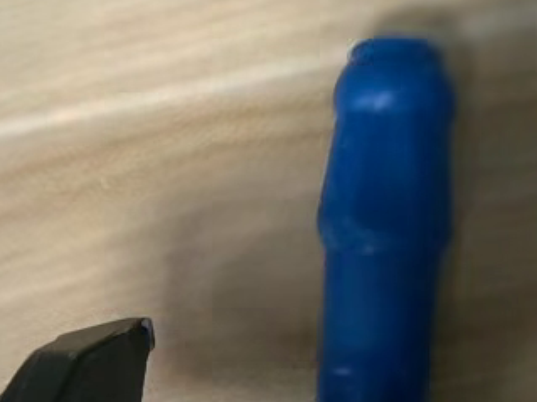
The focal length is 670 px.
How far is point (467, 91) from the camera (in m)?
0.111
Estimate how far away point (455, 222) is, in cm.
11.0
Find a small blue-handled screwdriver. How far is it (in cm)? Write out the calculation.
Pixel: (377, 367)
Opposite edges: (324, 324), (431, 334)
Apparent size = √((431 − 324)² + (334 − 324)²) = 107 px
Physical size ≈ 1.6 cm
Distance from the camera = focal length × physical size ÷ apparent size = 670 × 1.6 ÷ 107 = 10.0 cm
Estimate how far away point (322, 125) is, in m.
0.115
